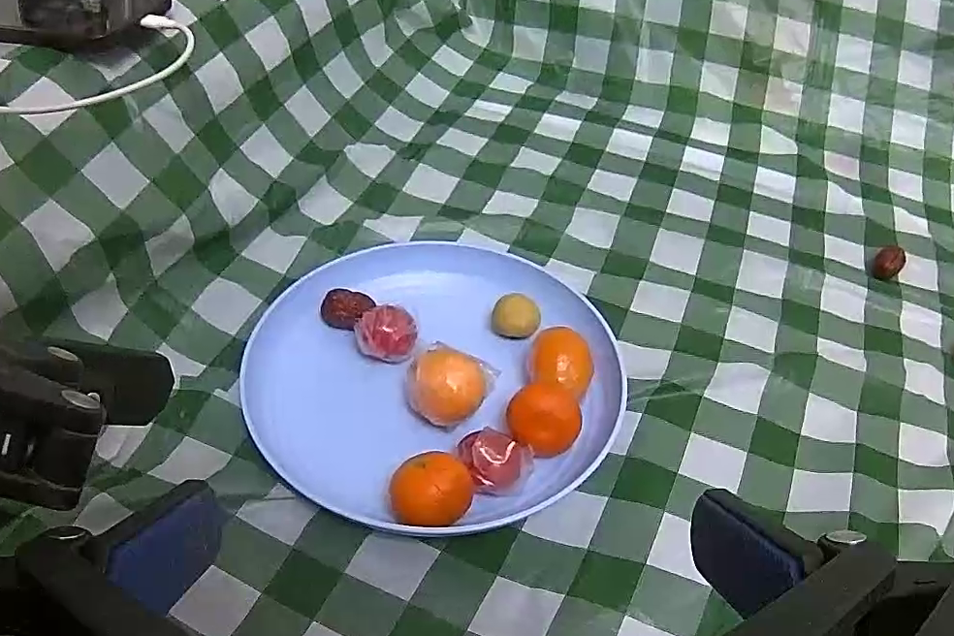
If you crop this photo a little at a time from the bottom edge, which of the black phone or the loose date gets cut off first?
The loose date.
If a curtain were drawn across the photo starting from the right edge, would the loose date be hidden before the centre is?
Yes.
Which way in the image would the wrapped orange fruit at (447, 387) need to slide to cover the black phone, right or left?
Left.
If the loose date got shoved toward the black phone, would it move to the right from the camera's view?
No.
